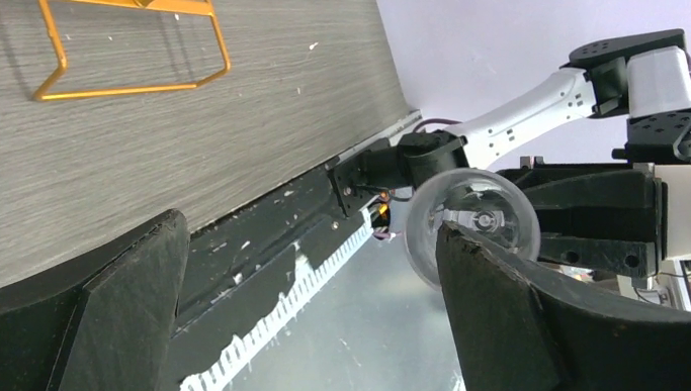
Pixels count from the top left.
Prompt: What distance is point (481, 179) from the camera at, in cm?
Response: 20.3 cm, roughly.

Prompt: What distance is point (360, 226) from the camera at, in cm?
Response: 62.7 cm, roughly.

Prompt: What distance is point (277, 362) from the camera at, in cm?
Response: 43.8 cm, roughly.

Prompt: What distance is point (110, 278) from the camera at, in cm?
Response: 9.8 cm, roughly.

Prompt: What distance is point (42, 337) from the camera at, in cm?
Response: 7.4 cm, roughly.

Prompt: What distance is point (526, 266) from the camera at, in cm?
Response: 10.7 cm, roughly.

